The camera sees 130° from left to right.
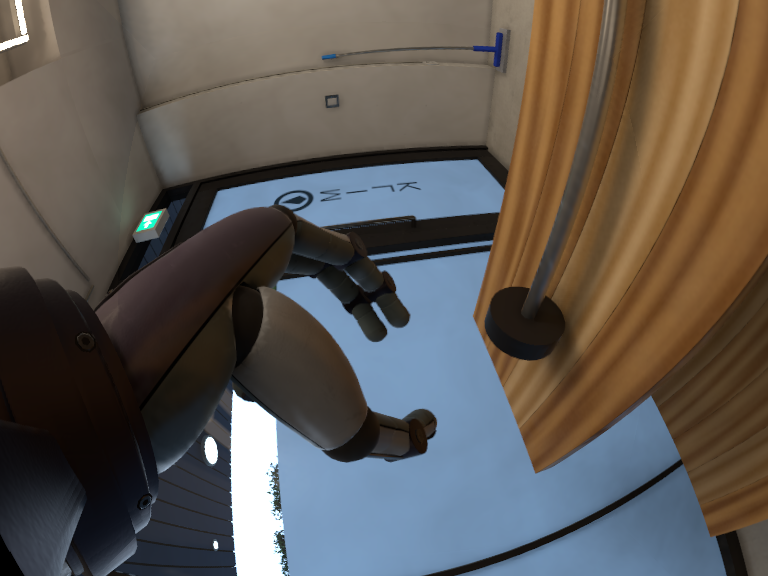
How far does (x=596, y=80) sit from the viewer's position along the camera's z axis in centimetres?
14.2

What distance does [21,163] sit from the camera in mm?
713

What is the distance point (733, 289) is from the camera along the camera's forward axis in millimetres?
105

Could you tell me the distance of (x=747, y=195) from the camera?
0.088 m

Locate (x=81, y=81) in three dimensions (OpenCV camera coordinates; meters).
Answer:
(-1.544, -1.054, 1.001)

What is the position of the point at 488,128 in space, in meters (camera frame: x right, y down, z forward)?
(0.762, -1.163, 2.207)

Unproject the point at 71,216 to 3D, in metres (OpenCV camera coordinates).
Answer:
(-1.446, -0.331, 1.073)

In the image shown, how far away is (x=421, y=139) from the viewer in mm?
2210

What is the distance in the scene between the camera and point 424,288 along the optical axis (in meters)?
1.390

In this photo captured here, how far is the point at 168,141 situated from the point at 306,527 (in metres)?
2.304

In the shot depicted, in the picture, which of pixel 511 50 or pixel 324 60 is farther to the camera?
pixel 324 60

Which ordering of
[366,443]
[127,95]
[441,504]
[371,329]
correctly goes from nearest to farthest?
1. [366,443]
2. [371,329]
3. [441,504]
4. [127,95]

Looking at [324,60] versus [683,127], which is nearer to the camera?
[683,127]

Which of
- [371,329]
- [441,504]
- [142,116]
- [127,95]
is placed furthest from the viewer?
[142,116]

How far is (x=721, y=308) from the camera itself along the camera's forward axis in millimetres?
114

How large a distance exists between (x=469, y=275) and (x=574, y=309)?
3.954 feet

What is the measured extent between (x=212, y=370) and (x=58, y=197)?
1.728 m

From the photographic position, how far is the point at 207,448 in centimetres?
238.4

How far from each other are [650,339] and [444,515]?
34.27 inches

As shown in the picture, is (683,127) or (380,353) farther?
(380,353)

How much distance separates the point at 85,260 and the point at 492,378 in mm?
1857

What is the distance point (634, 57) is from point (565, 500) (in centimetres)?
109.3

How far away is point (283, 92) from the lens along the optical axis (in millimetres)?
1792
